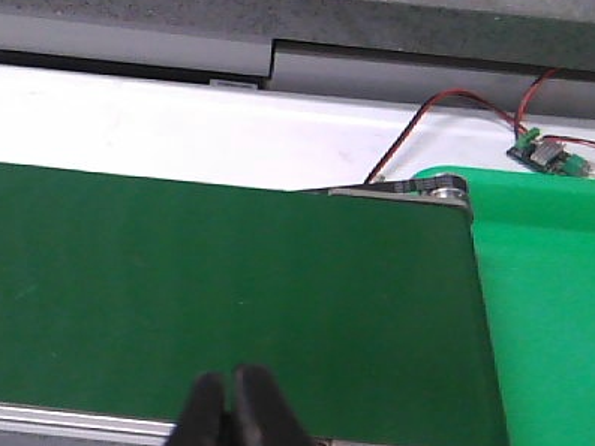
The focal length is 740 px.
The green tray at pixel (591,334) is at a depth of 18 inches.
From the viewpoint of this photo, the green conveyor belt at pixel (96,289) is 14 inches away.
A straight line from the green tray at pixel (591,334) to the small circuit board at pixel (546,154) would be 6 inches long.
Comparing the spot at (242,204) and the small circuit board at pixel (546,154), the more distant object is the small circuit board at pixel (546,154).
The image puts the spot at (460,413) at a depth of 13 inches.
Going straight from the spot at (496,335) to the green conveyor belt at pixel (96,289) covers 9 inches.
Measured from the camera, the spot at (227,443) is 4 inches away.
